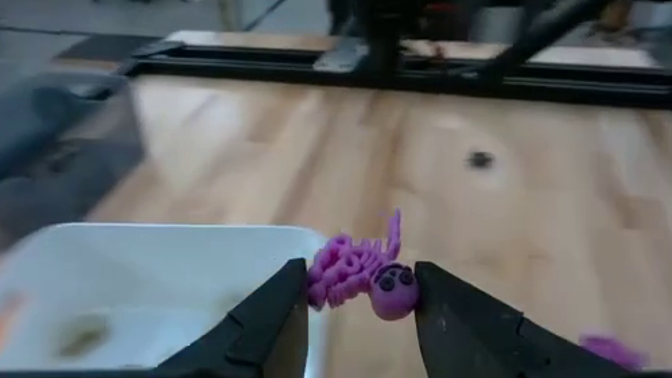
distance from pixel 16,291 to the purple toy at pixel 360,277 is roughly 25.6 centimetres
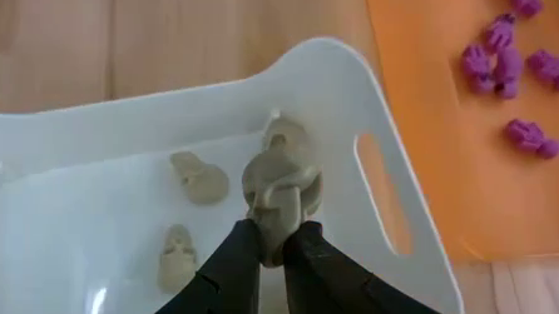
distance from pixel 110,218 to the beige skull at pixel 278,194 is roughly 13.5 centimetres
